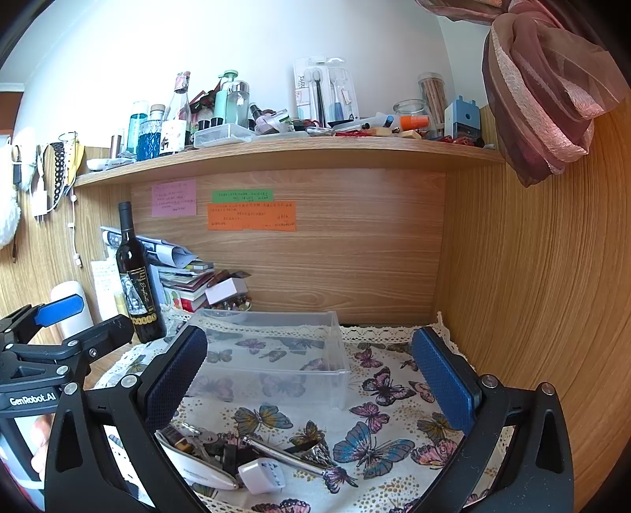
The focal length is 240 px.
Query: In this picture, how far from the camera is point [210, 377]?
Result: around 0.276 m
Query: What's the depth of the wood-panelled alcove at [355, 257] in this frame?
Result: around 0.507 m
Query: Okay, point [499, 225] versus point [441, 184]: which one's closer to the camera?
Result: point [499, 225]
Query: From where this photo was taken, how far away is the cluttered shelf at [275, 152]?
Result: around 0.271 m
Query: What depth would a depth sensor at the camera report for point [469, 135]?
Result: around 0.270 m
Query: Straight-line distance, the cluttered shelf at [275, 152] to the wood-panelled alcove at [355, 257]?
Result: around 0.298 m
